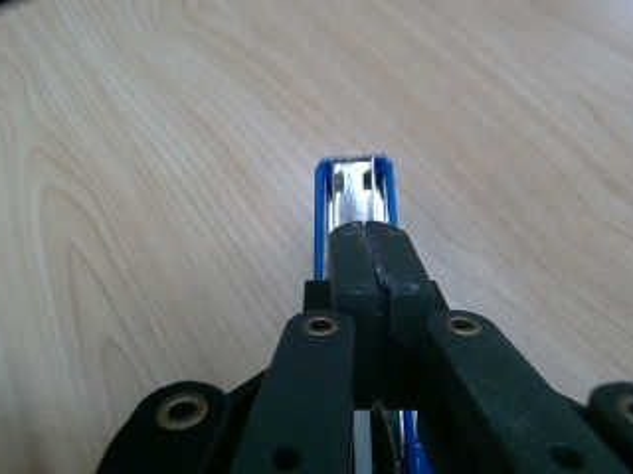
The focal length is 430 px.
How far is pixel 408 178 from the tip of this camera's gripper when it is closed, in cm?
7.9

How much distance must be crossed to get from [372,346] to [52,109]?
9.05 inches

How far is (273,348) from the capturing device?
0.493 feet

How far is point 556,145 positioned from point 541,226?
0.044 metres

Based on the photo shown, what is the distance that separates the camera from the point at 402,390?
78 mm

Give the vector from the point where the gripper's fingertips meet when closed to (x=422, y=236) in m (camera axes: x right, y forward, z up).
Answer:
(0.028, 0.054, 0.007)

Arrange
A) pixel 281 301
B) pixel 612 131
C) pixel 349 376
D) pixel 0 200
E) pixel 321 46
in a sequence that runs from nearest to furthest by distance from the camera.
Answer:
pixel 349 376, pixel 281 301, pixel 612 131, pixel 0 200, pixel 321 46

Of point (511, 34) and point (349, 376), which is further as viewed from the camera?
point (511, 34)

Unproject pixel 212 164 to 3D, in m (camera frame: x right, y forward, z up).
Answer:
(-0.047, 0.197, 0.033)

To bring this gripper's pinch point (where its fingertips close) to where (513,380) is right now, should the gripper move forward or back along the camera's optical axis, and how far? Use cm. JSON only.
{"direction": "back", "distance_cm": 5.4}

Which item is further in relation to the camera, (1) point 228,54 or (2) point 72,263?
(1) point 228,54

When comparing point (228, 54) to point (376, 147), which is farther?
point (228, 54)

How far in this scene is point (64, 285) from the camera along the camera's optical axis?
0.571 feet

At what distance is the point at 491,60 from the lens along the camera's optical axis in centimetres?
21.1

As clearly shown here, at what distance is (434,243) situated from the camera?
16.3 cm

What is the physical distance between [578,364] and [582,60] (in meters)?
0.152

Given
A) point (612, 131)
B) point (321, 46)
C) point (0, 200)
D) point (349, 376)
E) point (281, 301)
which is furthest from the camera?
point (321, 46)

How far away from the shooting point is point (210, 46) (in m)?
0.242

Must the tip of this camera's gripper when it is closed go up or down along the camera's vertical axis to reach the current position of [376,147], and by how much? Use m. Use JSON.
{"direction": "up", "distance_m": 0.047}

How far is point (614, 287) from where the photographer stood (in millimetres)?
146

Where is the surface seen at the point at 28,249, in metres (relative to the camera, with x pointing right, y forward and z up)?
(-0.121, 0.185, -0.005)

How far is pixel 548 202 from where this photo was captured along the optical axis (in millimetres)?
166

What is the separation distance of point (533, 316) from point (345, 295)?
0.097 m

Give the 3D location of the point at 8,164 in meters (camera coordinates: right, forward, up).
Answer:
(-0.149, 0.213, 0.035)

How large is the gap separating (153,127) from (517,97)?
0.574 feet

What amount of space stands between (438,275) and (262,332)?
6.7 cm

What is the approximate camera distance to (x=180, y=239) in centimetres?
17.8
